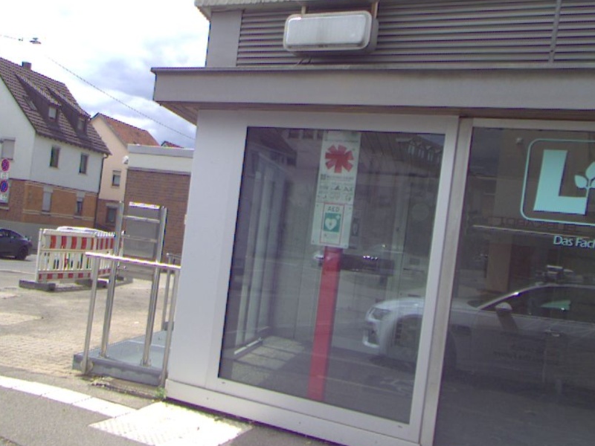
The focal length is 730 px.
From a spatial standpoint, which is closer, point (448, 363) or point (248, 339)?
point (448, 363)

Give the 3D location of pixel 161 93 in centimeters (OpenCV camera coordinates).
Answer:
(-108, -98, 572)

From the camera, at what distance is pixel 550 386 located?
28.7 feet

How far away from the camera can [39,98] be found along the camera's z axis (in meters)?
48.2

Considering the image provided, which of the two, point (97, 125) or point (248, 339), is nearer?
point (248, 339)

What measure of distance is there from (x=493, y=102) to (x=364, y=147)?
1.10 meters

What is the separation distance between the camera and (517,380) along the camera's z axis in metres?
8.85

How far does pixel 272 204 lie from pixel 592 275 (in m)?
3.88

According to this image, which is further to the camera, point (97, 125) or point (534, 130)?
point (97, 125)

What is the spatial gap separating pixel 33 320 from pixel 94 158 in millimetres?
45196

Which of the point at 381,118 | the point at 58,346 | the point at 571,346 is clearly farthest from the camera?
the point at 571,346

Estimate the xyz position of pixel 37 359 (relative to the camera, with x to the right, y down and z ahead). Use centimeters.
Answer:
(-262, 131, 710)

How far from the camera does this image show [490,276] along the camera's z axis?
15.0 meters

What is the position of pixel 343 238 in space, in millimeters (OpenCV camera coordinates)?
(317, 115, 5429)

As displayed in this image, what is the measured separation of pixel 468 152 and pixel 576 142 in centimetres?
64

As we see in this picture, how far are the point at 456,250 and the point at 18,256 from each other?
105ft

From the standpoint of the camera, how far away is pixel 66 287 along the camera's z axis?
48.9 ft

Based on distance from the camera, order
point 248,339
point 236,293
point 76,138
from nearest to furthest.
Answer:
point 236,293, point 248,339, point 76,138

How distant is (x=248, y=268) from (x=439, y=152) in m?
1.66

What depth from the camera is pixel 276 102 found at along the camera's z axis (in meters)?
5.27

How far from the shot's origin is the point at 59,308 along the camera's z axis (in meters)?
11.3

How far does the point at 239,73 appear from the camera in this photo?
5.44m

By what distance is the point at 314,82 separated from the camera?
517 centimetres
